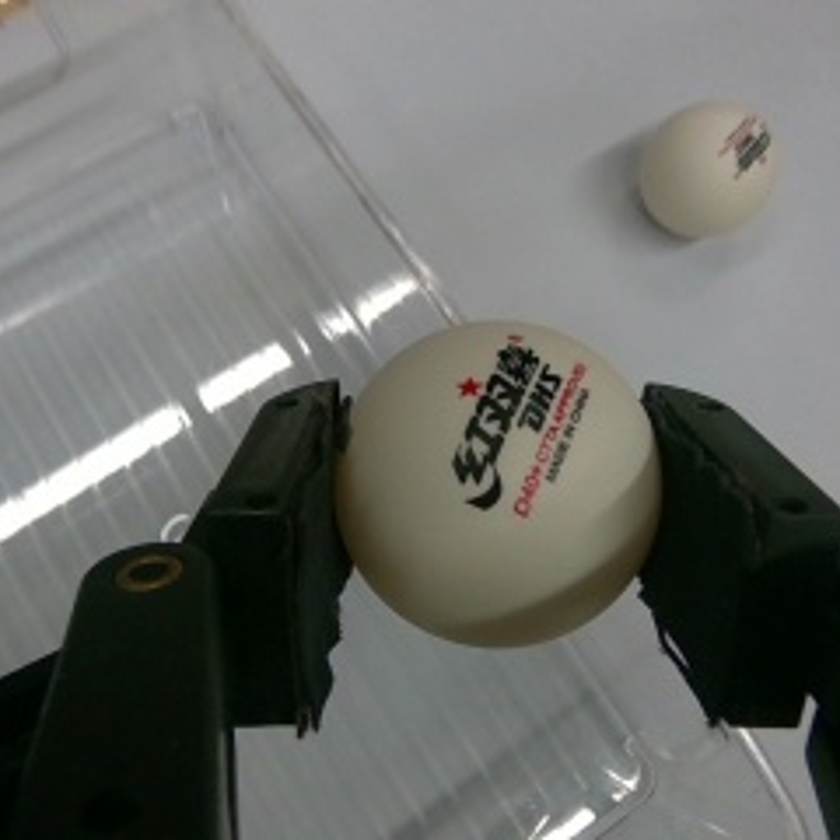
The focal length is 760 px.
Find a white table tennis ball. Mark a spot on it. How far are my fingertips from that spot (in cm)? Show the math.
Where the fingertips would meet: pixel (484, 470), depth ~ 11.4 cm
White table tennis ball: pixel (712, 162), depth ~ 21.4 cm
Ahead = object depth - fingertip depth = 21.4 - 11.4 = 10.0 cm
Right of the fingertips ~ 7.3 cm
Down from the fingertips ~ -8.0 cm
Total distance = sqrt(ahead**2 + right**2 + down**2) = sqrt(10.0**2 + 7.3**2 + (-8.0)**2) = 14.7 cm
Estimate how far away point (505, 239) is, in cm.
24.4
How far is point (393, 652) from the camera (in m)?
0.21
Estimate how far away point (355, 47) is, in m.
0.26
